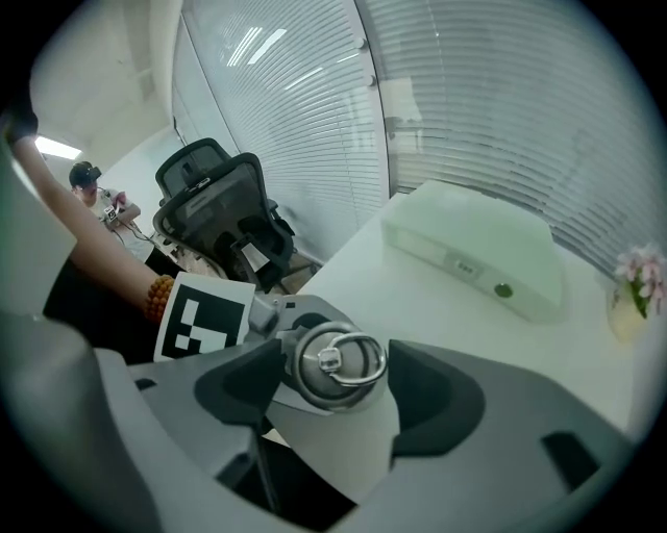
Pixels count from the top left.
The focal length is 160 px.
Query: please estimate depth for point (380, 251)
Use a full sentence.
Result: In camera coordinates, point (380, 251) has a depth of 12.2 inches.
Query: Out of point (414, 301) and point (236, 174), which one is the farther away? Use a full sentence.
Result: Measured from the camera, the farther of point (414, 301) and point (236, 174) is point (236, 174).
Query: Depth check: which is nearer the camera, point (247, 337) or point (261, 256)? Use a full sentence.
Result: In the comparison between point (247, 337) and point (261, 256), the closer to the camera is point (247, 337).
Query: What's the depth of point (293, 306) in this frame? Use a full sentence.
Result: By my estimate, point (293, 306) is 6.5 inches from the camera.
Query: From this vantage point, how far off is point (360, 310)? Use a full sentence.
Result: Looking through the camera, point (360, 310) is about 9.4 inches away.
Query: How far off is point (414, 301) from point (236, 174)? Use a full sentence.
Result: Point (236, 174) and point (414, 301) are 29.0 inches apart.
